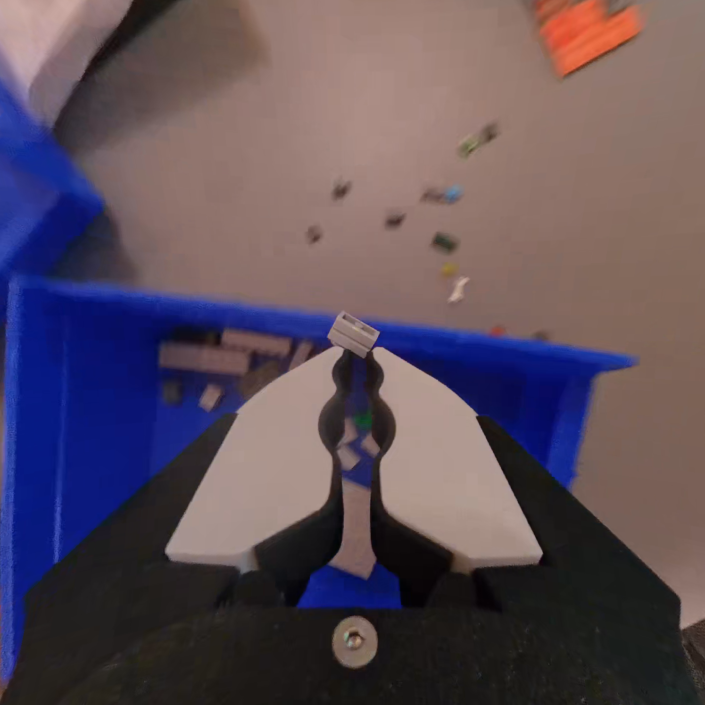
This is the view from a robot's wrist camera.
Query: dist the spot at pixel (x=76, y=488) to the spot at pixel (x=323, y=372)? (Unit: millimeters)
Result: approx. 204 millimetres
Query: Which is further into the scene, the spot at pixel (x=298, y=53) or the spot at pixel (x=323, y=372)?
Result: the spot at pixel (x=298, y=53)
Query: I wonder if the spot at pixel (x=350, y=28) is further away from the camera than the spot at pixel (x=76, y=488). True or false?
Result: true
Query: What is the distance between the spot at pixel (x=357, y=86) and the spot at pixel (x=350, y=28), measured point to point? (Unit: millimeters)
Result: approx. 36 millimetres
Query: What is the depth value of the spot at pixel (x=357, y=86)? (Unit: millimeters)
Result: approx. 268 millimetres
